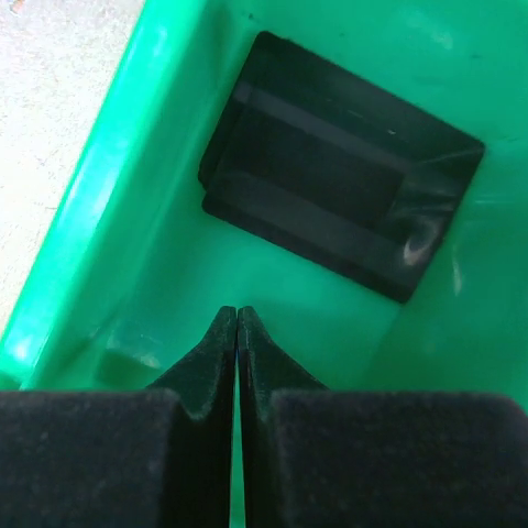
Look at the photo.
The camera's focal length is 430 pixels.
Input: need width of the dark card
A: 44 millimetres
B: 67 millimetres
Output: B: 67 millimetres
Input: Which of these is closer to the viewer: the dark card or the green bin?
A: the dark card
B: the green bin
Output: B: the green bin
Input: Give me a length estimate for the dark card.
A: 392 millimetres
B: 151 millimetres
C: 94 millimetres
D: 243 millimetres
Output: C: 94 millimetres
Input: Can you measure the green bin at x=102, y=198 to the dark card at x=343, y=182?
A: 48 millimetres
B: 100 millimetres
Output: B: 100 millimetres
